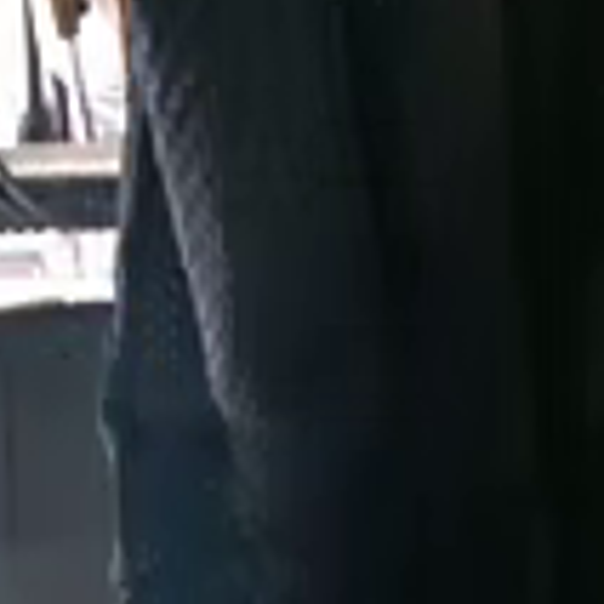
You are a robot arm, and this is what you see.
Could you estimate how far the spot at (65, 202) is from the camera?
The depth is 70.1 cm.
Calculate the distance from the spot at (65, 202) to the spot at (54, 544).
Best guess: 22.5 cm.
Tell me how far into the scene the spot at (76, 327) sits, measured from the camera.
Somewhere near 78.8 cm.
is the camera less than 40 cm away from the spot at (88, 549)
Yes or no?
no
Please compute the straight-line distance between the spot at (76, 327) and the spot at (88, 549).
It's about 14.3 cm.
